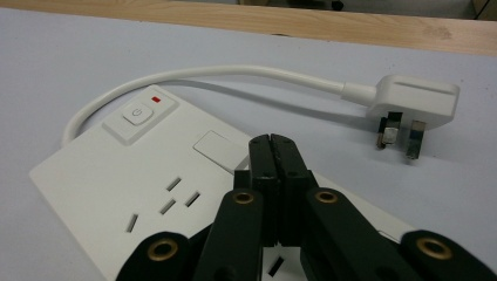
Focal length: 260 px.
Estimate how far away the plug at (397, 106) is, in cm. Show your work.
Actual size ≈ 3.4 cm
Edges: (391, 143), (403, 76)
Size in the image = √((403 − 391)² + (143 − 76)²) = 68 px
Distance from the camera = focal length × actual size / size in the image = 260 × 3.4 / 68 = 13.0 cm
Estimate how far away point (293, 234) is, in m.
0.076
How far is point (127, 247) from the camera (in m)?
0.099
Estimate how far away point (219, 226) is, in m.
0.060
